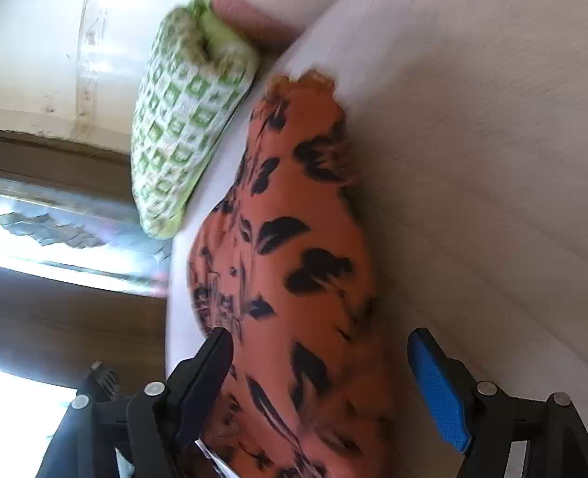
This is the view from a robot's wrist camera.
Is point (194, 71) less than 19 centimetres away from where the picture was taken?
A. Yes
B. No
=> B
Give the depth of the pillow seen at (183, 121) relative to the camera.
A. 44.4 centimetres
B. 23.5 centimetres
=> A
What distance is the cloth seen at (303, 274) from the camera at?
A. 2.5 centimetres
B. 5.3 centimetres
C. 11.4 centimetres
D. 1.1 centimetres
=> C
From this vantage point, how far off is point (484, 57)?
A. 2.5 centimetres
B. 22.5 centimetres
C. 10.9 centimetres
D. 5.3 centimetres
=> C
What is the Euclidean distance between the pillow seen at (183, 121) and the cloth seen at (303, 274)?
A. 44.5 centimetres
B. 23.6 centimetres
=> A
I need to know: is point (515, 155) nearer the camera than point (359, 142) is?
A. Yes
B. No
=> A
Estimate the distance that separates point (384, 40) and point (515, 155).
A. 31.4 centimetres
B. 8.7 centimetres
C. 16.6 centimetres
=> C
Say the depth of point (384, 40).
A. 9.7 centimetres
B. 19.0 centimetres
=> B
